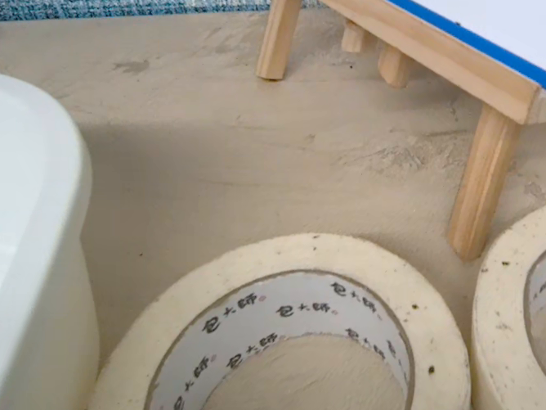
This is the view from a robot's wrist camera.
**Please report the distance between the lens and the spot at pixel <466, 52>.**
approximately 7.8 inches

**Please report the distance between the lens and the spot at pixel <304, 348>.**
approximately 9.2 inches

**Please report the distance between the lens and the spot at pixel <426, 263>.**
approximately 9.8 inches

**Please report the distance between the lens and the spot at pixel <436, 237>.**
approximately 10.1 inches

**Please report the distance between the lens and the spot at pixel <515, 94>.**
approximately 7.0 inches

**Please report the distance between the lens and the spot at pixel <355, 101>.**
approximately 13.5 inches

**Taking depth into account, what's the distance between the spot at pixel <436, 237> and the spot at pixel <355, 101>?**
approximately 4.6 inches

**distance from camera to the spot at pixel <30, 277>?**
approximately 6.7 inches

